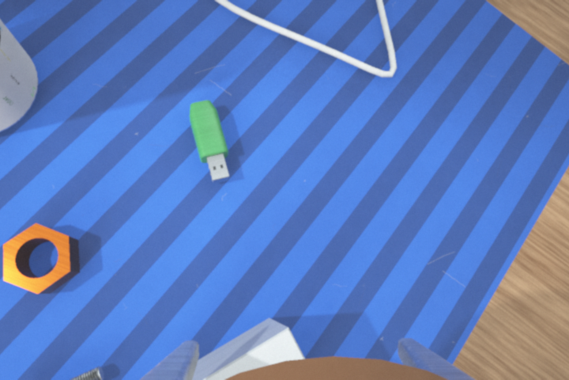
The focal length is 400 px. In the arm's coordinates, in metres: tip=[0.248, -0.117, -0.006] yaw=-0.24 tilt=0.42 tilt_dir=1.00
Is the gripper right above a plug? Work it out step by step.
Plug: at (209, 138)
Spot straight below the gripper: (293, 344)
Error right in the picture ≈ -0.030 m
Error up in the picture ≈ 0.089 m
Picture right, in the arm's axes = (cos(yaw), sin(yaw)) = (cos(-0.24), sin(-0.24)) = (0.971, -0.238)
Picture up, in the arm's axes = (-sin(yaw), cos(yaw)) = (0.238, 0.971)
Move = error right * picture right + error up * picture up = -0.030 * (0.971, -0.238) + 0.089 * (0.238, 0.971) = (-0.008, 0.094) m
Goal = tip + move = (0.248, -0.117) + (-0.008, 0.094) = (0.240, -0.023) m
Distance to move = sqrt((-0.008)^2 + 0.094^2) = 0.094 m
Lined up (within 0.02 m)? 0.094 >= 0.02, so no
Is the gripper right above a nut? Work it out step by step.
Nut: at (23, 252)
Spot straight below the gripper: (293, 344)
Error right in the picture ≈ -0.109 m
Error up in the picture ≈ 0.036 m
Picture right, in the arm's axes = (cos(yaw), sin(yaw)) = (cos(-0.24), sin(-0.24)) = (0.971, -0.238)
Picture up, in the arm's axes = (-sin(yaw), cos(yaw)) = (0.238, 0.971)
Move = error right * picture right + error up * picture up = -0.109 * (0.971, -0.238) + 0.036 * (0.238, 0.971) = (-0.097, 0.061) m
Goal = tip + move = (0.248, -0.117) + (-0.097, 0.061) = (0.151, -0.056) m
Distance to move = sqrt((-0.097)^2 + 0.061^2) = 0.115 m
Lined up (within 0.02 m)? 0.115 >= 0.02, so no
